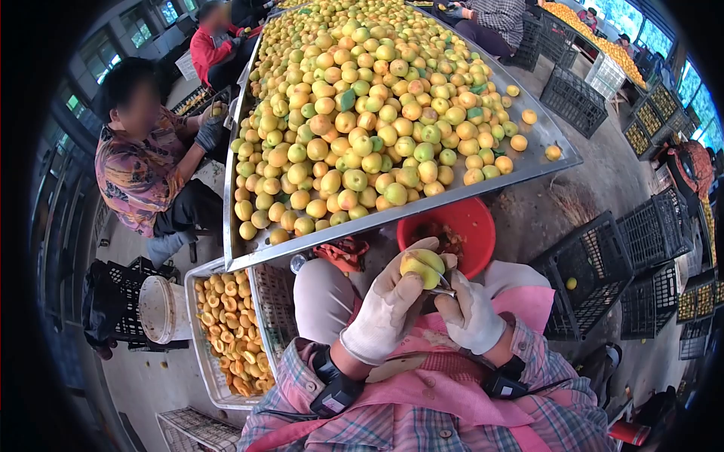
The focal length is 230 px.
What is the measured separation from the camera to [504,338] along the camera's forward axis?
24.7 cm

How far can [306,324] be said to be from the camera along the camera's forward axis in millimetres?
423

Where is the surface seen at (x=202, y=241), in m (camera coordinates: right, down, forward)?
(-0.957, 0.072, 0.967)

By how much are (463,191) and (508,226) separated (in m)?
0.57

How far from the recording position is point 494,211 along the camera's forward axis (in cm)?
92.7

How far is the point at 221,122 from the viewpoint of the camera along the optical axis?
58.2 centimetres

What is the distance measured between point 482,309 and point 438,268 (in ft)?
0.26

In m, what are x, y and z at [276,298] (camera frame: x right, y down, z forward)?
(-0.389, 0.262, 0.772)

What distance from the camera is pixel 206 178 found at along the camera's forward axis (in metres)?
1.13

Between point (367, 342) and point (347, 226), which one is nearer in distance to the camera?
point (367, 342)

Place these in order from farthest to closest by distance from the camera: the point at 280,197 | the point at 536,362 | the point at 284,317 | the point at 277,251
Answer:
the point at 284,317 > the point at 280,197 > the point at 277,251 > the point at 536,362

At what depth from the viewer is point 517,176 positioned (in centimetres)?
49.1

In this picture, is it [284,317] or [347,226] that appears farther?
[284,317]

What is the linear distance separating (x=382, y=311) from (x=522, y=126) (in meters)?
0.73

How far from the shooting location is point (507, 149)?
57.5 cm

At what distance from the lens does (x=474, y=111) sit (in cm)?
51.8

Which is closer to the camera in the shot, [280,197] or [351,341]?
[351,341]

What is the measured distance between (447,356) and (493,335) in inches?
5.30

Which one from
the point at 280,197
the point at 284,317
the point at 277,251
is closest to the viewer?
the point at 277,251

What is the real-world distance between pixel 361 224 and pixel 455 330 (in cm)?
28.7

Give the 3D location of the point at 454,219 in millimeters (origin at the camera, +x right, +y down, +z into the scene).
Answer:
(279, -31, 843)

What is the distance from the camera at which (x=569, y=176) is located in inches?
37.57

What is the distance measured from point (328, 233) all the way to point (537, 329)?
471 millimetres
